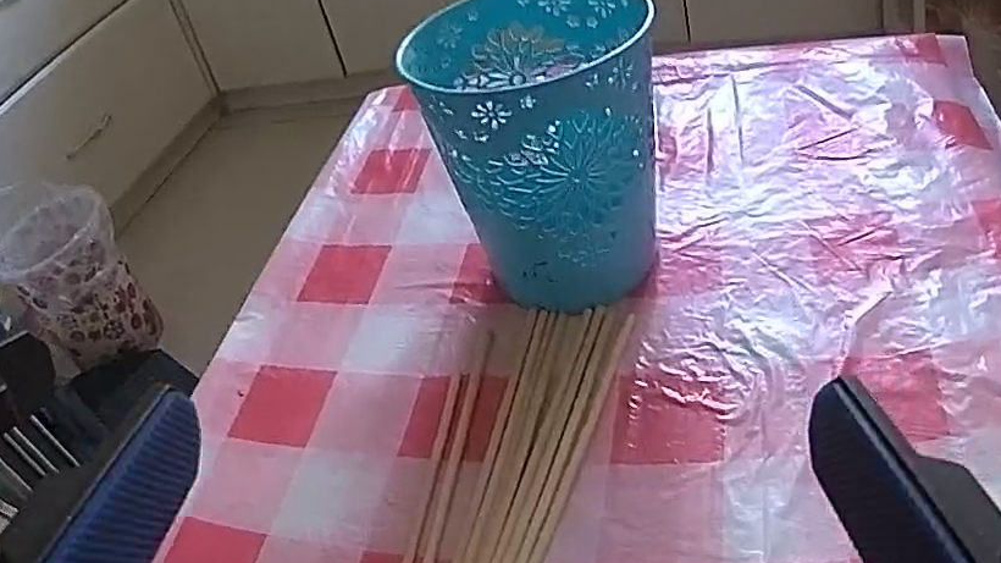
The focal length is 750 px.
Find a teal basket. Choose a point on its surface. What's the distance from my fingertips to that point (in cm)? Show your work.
Where the fingertips would meet: at (511, 389), depth ≈ 12.9 cm
Teal basket: at (582, 149), depth ≈ 35.9 cm
Forward = object depth - fingertip depth = 35.9 - 12.9 = 23.0 cm
Right of the fingertips ≈ 3.6 cm
Down from the fingertips ≈ -5.2 cm
Distance = sqrt(forward^2 + right^2 + down^2) = sqrt(23.0^2 + 3.6^2 + (-5.2)^2) = 23.9 cm
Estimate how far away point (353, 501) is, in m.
0.350
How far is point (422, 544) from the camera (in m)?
0.323
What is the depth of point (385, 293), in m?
0.475
